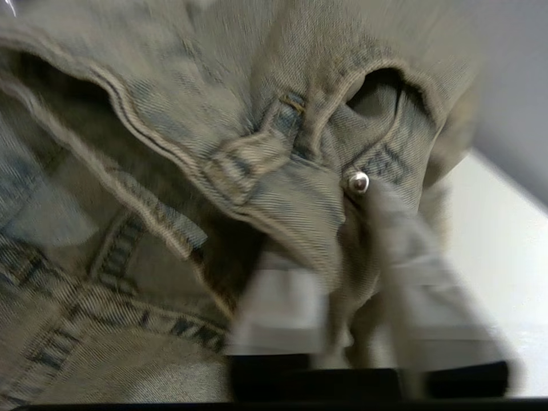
Can you tell how far the point at column 503, row 299 is from the camera? Use a full sentence.

The camera is separated from the point at column 503, row 299 by 34.4 cm.

In terms of depth, which comes first from the camera: the point at column 466, row 192 or the point at column 547, row 205? Use a full sentence.

The nearer to the camera, of the point at column 466, row 192 and the point at column 547, row 205, is the point at column 466, row 192.

What's the camera's distance to the point at column 471, row 241? Use a full sentence.

The distance from the camera to the point at column 471, row 241 is 32.9 cm.

What is the depth value of the point at column 529, row 364? Use a full sentence.

From the viewpoint of this photo, the point at column 529, row 364 is 35.7 cm away.

Is the point at column 516, row 302 less than 50 cm away from where the picture was taken? Yes or no?

yes

What is the depth value of the point at column 496, row 189? Use a full sentence.

The distance from the camera to the point at column 496, row 189 is 34.4 cm.

